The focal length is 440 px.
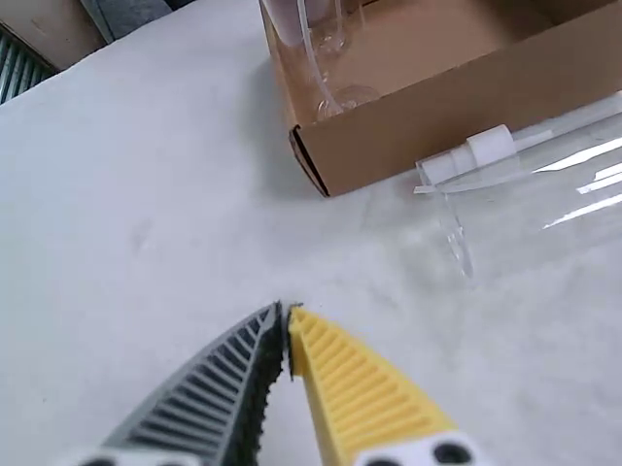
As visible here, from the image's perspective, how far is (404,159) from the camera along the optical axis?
259 mm

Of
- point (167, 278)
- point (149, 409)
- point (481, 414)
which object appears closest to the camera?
point (149, 409)

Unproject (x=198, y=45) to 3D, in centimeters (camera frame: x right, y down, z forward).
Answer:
(-10.8, -17.9, 41.7)

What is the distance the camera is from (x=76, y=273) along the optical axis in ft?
1.005

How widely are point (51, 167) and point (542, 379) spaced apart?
40.1cm

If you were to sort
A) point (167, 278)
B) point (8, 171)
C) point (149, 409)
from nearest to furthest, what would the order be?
point (149, 409) → point (167, 278) → point (8, 171)

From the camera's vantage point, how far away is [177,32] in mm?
441

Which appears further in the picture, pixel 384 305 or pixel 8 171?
pixel 8 171

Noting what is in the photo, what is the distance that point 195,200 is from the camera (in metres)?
0.312

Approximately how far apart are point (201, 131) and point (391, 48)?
15.9cm

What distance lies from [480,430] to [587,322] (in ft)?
0.219

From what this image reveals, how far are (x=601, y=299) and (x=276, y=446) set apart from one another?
0.161 meters

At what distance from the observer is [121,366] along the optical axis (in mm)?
257

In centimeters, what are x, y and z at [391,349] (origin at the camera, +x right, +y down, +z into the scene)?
(3.9, 5.7, 21.7)

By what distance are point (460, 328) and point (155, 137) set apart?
0.926 ft

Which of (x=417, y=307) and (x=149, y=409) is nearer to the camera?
(x=149, y=409)

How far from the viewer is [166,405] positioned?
0.295 feet

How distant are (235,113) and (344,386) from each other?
0.290 metres

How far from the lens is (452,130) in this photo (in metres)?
0.247

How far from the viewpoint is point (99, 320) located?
278 mm

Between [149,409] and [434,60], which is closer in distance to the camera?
[149,409]

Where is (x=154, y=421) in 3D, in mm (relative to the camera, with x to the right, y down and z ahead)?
(-31, 37, 86)

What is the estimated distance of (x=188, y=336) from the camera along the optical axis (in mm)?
257
